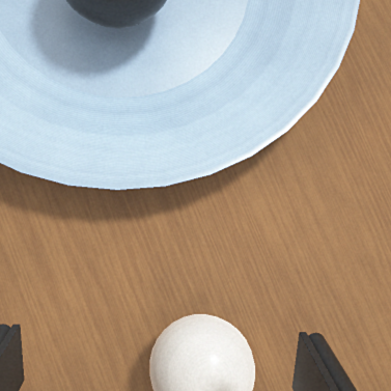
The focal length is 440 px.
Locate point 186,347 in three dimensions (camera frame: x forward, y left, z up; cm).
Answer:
(16.1, 0.4, -5.7)

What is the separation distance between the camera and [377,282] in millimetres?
218

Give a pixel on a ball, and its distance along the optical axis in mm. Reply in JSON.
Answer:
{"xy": [202, 370], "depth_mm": 157}

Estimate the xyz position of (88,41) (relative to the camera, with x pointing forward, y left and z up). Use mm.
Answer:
(214, 53, 75)

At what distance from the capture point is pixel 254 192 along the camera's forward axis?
0.217 metres

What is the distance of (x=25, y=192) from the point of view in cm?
20.0

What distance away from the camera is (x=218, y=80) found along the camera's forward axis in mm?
218

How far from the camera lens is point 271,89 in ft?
0.691

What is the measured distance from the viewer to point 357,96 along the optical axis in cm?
23.6

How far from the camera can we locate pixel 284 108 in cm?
20.4

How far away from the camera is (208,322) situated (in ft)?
0.561
